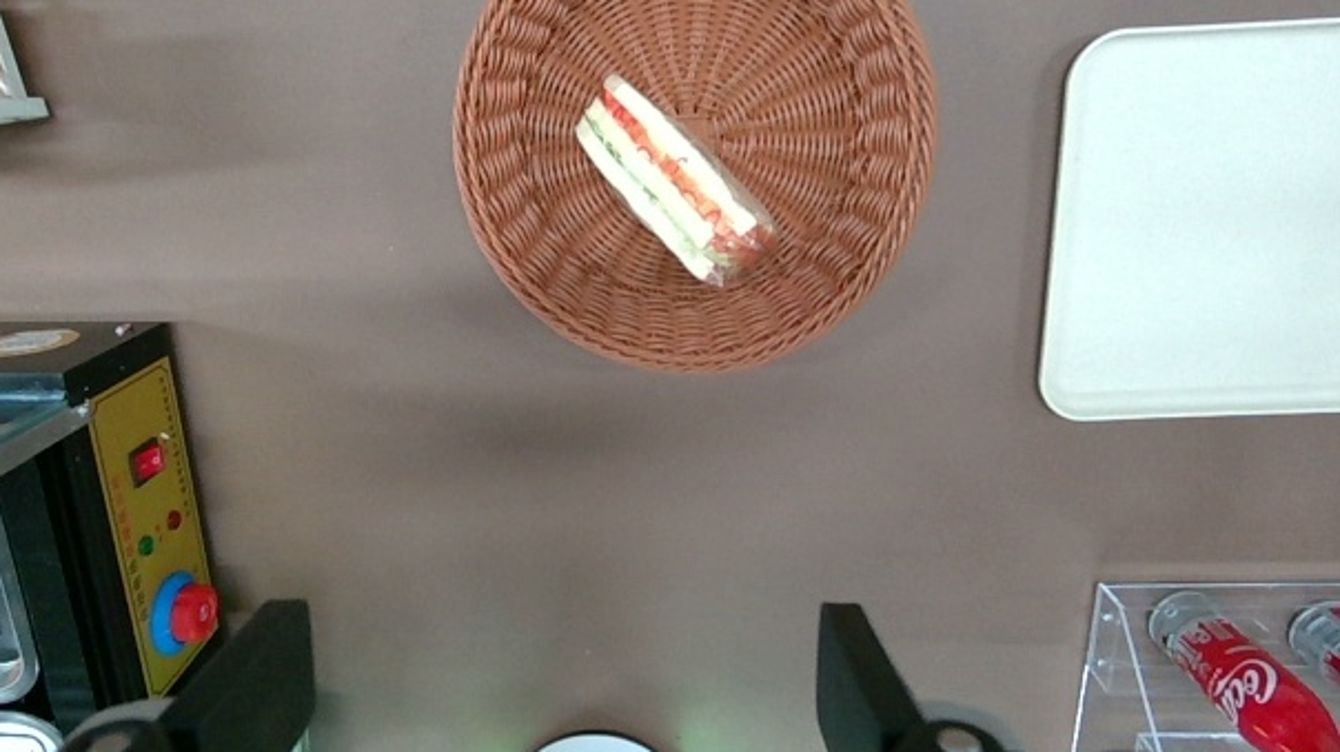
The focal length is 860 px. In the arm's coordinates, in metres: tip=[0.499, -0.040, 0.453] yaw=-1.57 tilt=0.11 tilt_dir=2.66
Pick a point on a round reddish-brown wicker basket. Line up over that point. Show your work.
Round reddish-brown wicker basket: pixel (531, 43)
Going straight down, the gripper lands at: (646, 249)
Offset right in the picture ≈ -0.070 m
Offset up in the picture ≈ 0.134 m
Picture right, in the arm's axes = (cos(yaw), sin(yaw)) = (cos(-1.57), sin(-1.57)) = (0.001, -1.000)
Picture up, in the arm's axes = (-sin(yaw), cos(yaw)) = (1.000, 0.001)
Move = offset right × picture right + offset up × picture up = -0.070 × (0.001, -1.000) + 0.134 × (1.000, 0.001) = (0.134, 0.070) m
Goal = tip + move = (0.499, -0.040) + (0.134, 0.070) = (0.633, 0.030) m
Distance to move = √(0.134² + 0.070²) = 0.151 m
Lined up before the move (within 0.02 m)? 0.151 ≥ 0.02, so no
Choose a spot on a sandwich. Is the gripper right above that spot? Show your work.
Sandwich: pixel (675, 183)
Going straight down, the gripper lands at: (646, 249)
Offset right in the picture ≈ 0.020 m
Offset up in the picture ≈ 0.051 m
Picture right, in the arm's axes = (cos(yaw), sin(yaw)) = (cos(-1.57), sin(-1.57)) = (0.001, -1.000)
Picture up, in the arm's axes = (-sin(yaw), cos(yaw)) = (1.000, 0.001)
Move = offset right × picture right + offset up × picture up = 0.020 × (0.001, -1.000) + 0.051 × (1.000, 0.001) = (0.051, -0.020) m
Goal = tip + move = (0.499, -0.040) + (0.051, -0.020) = (0.550, -0.060) m
Distance to move = √(0.051² + (-0.020)²) = 0.055 m
Lined up (within 0.02 m)? 0.055 ≥ 0.02, so no
